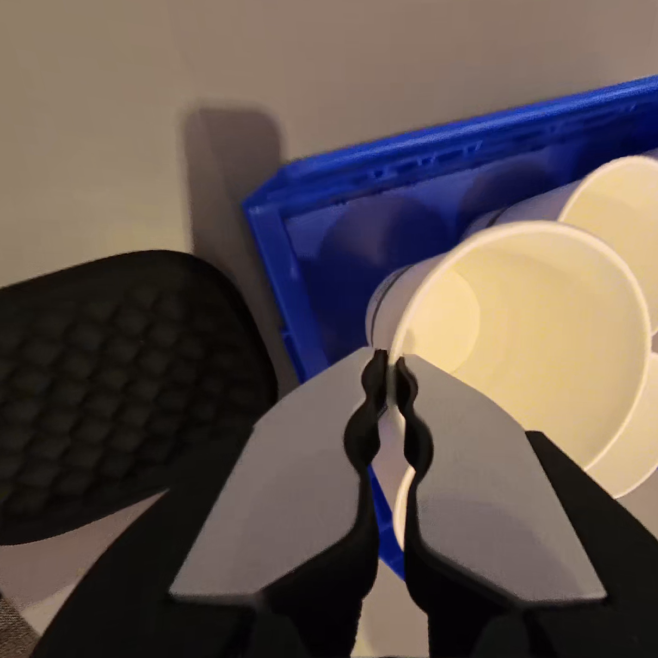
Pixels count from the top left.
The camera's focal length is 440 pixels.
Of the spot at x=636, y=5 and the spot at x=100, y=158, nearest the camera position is the spot at x=100, y=158.
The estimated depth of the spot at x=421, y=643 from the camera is 35.2 centimetres.
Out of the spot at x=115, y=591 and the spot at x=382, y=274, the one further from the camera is the spot at x=382, y=274.
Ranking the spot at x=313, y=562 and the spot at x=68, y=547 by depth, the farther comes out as the spot at x=68, y=547.
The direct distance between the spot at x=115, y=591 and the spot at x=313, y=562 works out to 2.8 centimetres.
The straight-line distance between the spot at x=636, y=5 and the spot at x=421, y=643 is 51.5 centimetres.
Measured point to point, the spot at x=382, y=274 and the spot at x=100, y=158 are 15.5 centimetres apart.
